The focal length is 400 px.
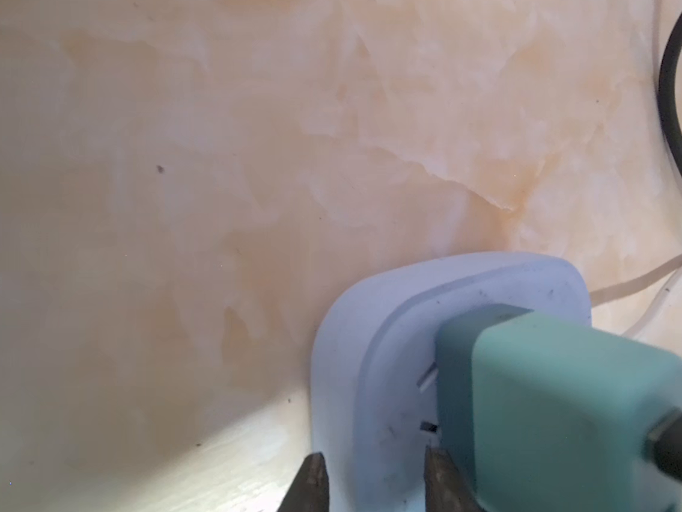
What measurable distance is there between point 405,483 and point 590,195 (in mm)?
153

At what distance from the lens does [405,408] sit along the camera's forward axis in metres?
0.100

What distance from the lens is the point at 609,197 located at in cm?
18.9

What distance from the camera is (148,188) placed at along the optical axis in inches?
3.95

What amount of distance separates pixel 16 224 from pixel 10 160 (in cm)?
1.2

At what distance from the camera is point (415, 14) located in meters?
0.131

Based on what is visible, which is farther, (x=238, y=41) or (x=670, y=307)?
(x=670, y=307)

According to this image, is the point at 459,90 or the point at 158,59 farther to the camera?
the point at 459,90

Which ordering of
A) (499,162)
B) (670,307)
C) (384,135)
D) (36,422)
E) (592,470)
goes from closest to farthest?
(592,470) < (36,422) < (384,135) < (499,162) < (670,307)

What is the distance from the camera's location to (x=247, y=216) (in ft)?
0.366

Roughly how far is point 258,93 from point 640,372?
106 millimetres

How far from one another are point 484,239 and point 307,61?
0.287ft

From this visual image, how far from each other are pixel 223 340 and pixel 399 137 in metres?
0.080

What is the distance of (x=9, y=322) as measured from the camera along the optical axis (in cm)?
9.1

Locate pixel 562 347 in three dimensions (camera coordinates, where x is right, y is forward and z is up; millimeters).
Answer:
(46, 81, -18)

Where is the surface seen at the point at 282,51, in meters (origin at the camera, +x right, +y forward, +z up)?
(-0.016, 0.112, 0.053)

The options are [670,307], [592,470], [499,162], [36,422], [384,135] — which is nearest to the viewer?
[592,470]

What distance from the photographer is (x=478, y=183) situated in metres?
0.149

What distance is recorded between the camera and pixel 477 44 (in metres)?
0.144

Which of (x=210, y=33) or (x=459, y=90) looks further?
(x=459, y=90)

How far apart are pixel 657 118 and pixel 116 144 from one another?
0.253 meters

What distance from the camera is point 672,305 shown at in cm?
22.6

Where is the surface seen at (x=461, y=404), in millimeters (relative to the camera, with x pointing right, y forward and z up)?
(29, 95, -33)
